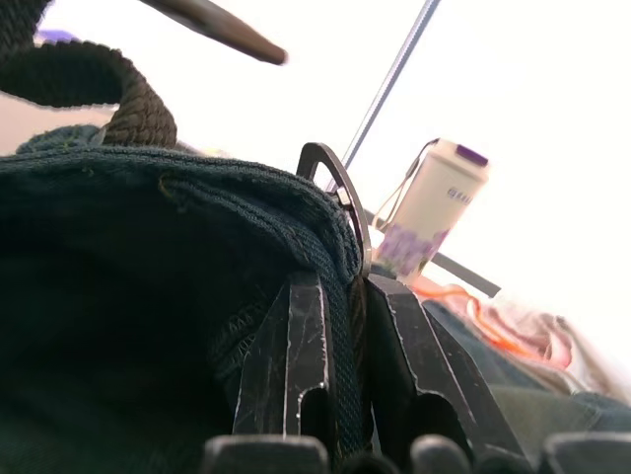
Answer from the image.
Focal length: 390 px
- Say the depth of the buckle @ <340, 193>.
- 102 millimeters.
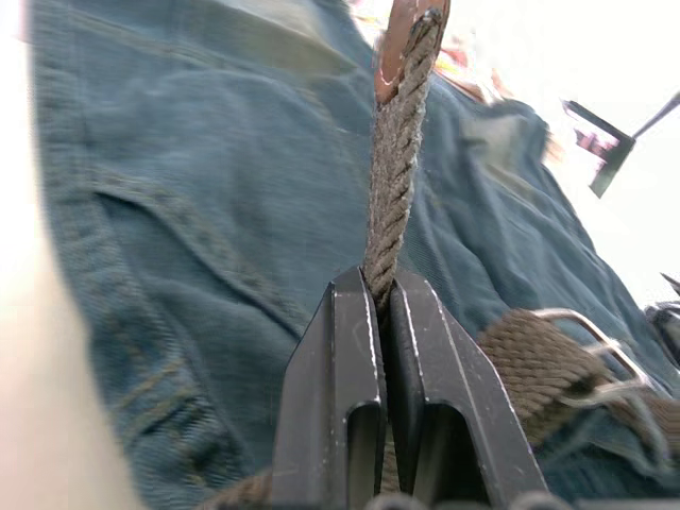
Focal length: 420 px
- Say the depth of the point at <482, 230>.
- 285 millimeters.
